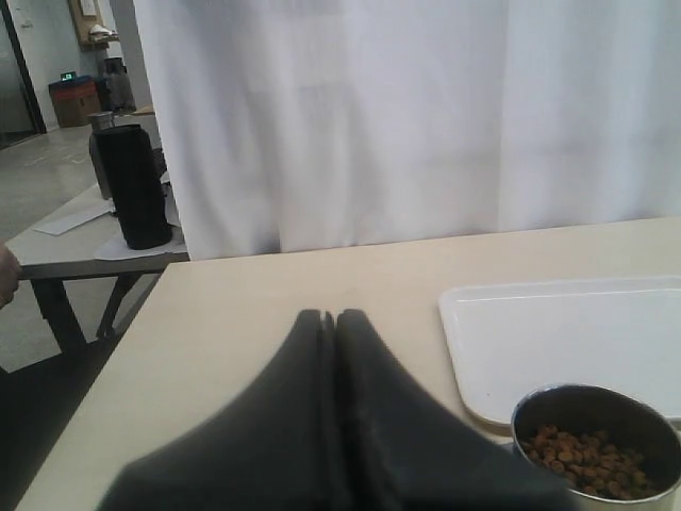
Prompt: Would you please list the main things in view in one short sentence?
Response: In view are a light tabletop, a white tray, a metal bowl of brown pieces, a white curtain, a black cylindrical object, papers on a side table, part of a person's hand and the dark gripper.

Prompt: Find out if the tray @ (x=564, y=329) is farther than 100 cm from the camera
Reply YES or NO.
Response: NO

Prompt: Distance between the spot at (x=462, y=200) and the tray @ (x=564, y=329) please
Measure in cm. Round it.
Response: About 26 cm

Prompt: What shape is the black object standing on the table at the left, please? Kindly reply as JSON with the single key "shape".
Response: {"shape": "cylinder"}

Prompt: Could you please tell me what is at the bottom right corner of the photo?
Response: It is a round metal bowl holding small brown pieces that look like kibble.

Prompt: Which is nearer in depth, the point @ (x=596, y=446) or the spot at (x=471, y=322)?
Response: The point @ (x=596, y=446)

